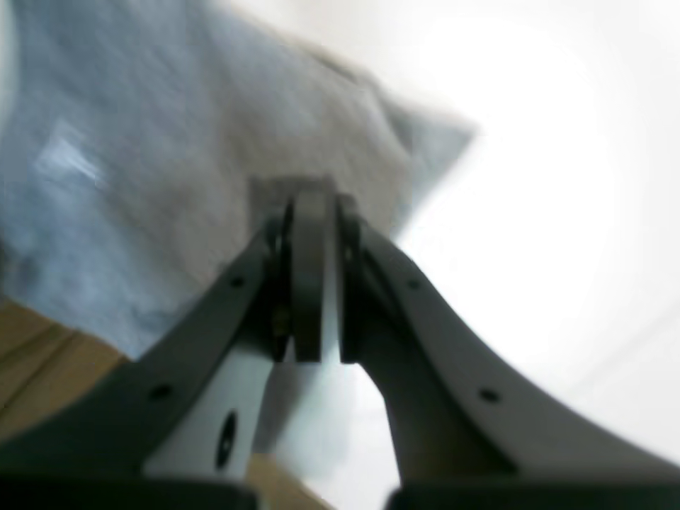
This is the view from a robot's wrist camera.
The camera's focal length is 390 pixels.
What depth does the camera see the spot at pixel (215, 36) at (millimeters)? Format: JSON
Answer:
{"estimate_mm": 198}
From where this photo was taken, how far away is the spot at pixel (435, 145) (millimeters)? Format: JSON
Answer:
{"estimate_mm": 196}
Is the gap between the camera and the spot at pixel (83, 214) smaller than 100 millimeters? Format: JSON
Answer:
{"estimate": false}
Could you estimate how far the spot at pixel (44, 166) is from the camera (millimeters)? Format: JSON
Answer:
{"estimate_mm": 221}
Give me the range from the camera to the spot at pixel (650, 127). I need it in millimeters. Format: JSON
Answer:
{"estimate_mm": 192}
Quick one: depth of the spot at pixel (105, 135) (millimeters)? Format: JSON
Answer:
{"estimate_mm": 215}
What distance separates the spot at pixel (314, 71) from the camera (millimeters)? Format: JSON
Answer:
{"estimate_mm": 195}
